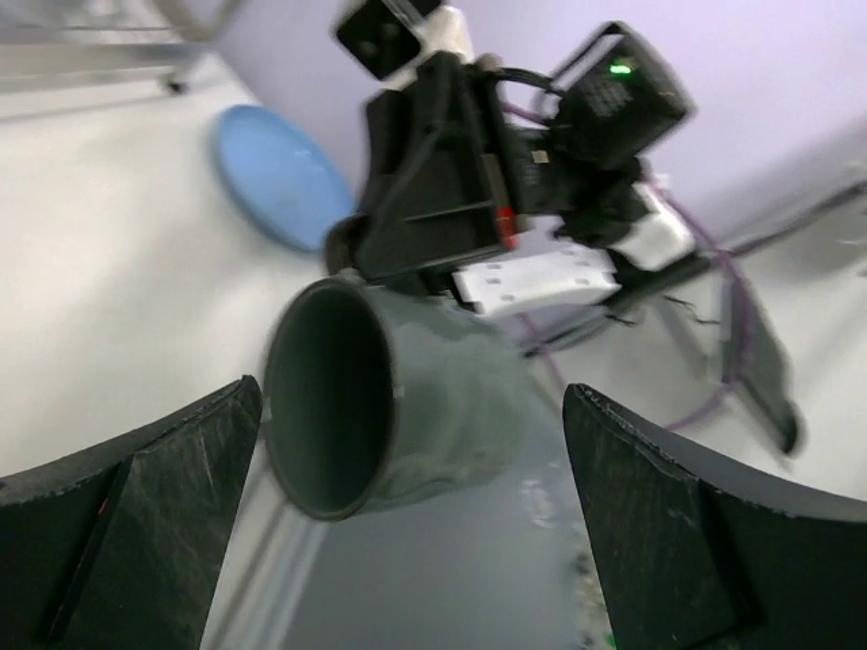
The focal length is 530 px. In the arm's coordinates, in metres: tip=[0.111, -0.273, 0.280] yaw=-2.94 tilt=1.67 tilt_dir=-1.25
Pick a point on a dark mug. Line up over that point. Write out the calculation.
Dark mug: at (398, 393)
Going straight down, the gripper lands at: (20, 616)
Gap right in the image ~ 0.012 m
Gap up in the image ~ 0.017 m
Image right, in the arm's axes = (cos(yaw), sin(yaw)) = (cos(-2.94), sin(-2.94)) = (-0.980, -0.200)
Image up, in the arm's axes = (-sin(yaw), cos(yaw)) = (0.200, -0.980)
Move = gap right * image right + gap up * image up = 0.012 * (-0.980, -0.200) + 0.017 * (0.200, -0.980) = (-0.008, -0.019) m
Goal = tip + move = (0.111, -0.273) + (-0.008, -0.019) = (0.103, -0.292) m
Length of the move = sqrt((-0.008)**2 + (-0.019)**2) = 0.021 m
Lined up before the move (within 0.02 m)? 0.021 >= 0.02, so no
